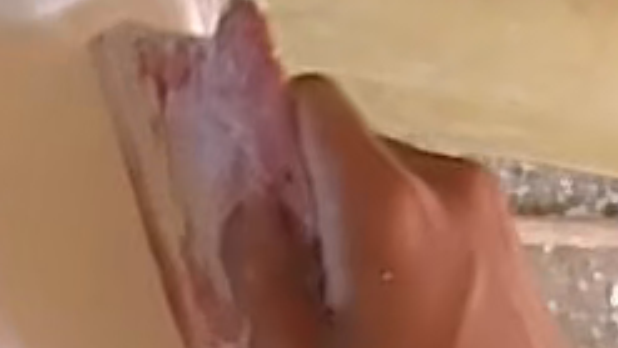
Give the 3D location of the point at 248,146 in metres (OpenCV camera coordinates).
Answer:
(-0.016, -0.007, 0.407)

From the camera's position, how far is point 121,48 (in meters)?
0.448

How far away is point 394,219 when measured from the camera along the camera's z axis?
1.170 ft

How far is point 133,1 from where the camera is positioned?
0.473 m

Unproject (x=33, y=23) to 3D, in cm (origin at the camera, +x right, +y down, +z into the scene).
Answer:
(-8.5, -4.6, 46.3)

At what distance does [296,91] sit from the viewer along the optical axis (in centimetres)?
38.9

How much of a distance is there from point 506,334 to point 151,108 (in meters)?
0.138

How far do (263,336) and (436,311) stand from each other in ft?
0.146

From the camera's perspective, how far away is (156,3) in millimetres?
474

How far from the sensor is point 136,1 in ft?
1.553

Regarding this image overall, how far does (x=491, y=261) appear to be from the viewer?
0.367 metres

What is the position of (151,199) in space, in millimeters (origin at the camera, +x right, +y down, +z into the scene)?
(-48, 8, 453)

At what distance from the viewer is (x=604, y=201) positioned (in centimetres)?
147.5

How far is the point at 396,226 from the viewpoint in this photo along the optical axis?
14.03 inches
